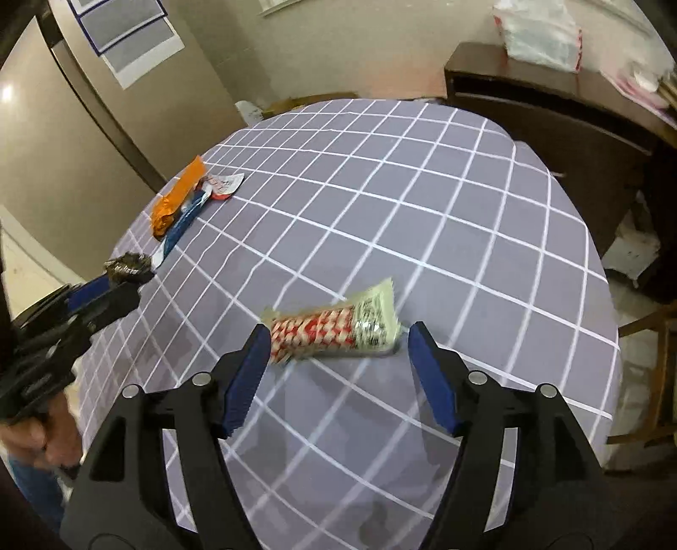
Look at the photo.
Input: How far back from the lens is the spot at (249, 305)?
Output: 0.163 m
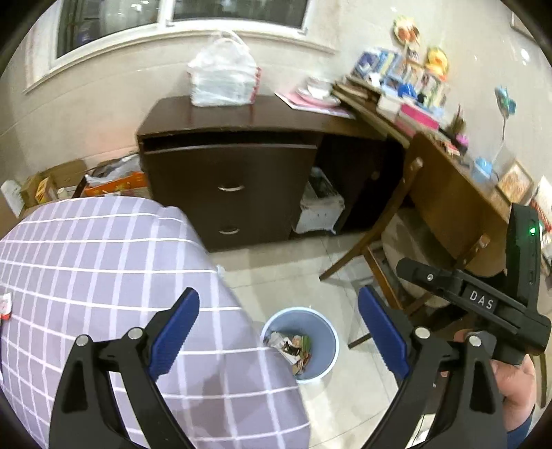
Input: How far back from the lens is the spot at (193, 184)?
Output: 0.644 m
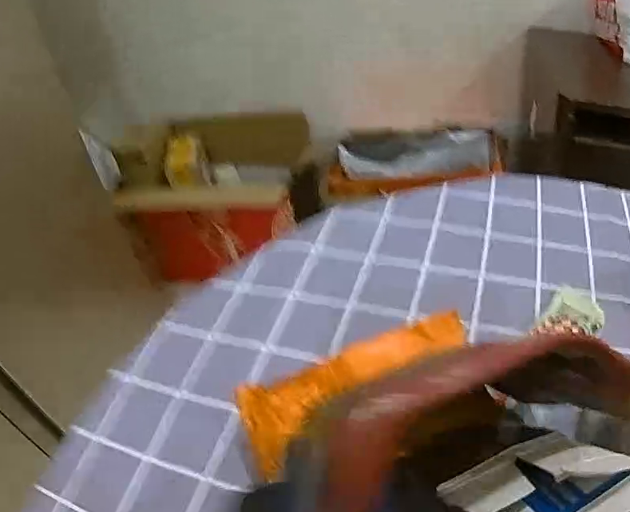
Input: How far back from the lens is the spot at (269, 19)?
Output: 1.036 m
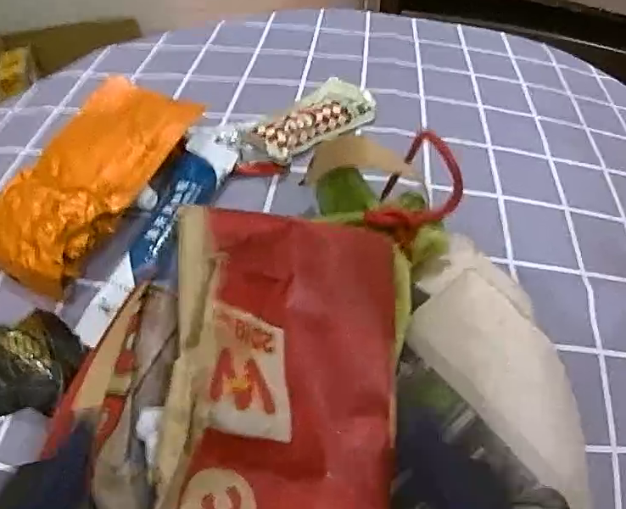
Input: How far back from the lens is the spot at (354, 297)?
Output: 0.124 m
